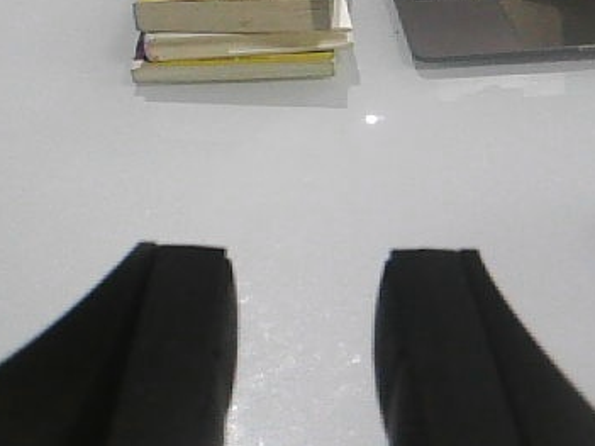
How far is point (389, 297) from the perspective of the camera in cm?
10.7

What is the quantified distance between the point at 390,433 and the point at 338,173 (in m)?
0.44

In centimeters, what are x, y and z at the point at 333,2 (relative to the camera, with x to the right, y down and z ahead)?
(2.6, -15.9, 58.6)

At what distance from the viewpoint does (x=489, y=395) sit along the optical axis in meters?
0.09

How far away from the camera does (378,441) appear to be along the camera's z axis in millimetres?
399

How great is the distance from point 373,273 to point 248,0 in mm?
228

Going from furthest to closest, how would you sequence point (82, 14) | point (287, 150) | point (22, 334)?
point (82, 14) → point (287, 150) → point (22, 334)

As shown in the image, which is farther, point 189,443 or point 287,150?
point 287,150

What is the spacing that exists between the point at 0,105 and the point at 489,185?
351 millimetres

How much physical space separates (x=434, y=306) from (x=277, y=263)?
38.0cm

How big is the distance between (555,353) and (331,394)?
0.12m

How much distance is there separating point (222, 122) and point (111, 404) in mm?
504

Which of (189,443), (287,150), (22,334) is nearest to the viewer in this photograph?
(189,443)

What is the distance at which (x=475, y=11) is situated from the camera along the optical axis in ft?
2.19

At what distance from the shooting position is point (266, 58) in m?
0.61

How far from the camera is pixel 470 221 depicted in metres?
0.50

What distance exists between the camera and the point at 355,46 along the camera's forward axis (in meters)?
0.65

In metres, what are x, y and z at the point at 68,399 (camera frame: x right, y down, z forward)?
(-0.021, 0.016, 0.079)

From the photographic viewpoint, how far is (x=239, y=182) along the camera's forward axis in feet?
1.75

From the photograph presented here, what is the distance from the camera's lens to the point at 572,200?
51.1 cm

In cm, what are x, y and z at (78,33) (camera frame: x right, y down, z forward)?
(-18.1, -15.6, 67.7)

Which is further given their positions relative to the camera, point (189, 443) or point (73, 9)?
point (73, 9)

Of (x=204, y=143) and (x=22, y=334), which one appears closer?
(x=22, y=334)
